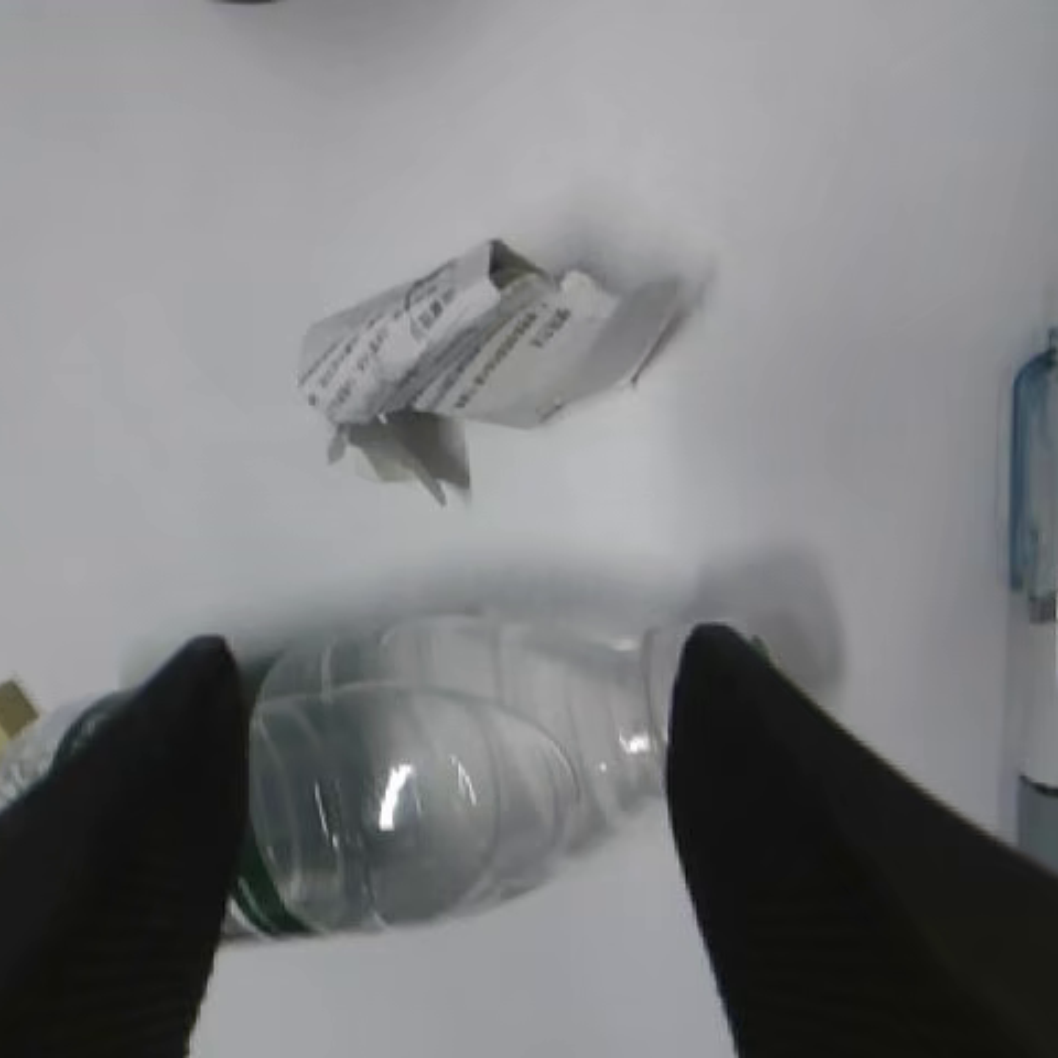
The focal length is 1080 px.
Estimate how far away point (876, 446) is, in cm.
20.6
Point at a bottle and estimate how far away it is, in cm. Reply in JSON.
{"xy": [437, 759], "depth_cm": 19.9}
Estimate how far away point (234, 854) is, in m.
0.12
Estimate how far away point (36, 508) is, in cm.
28.1
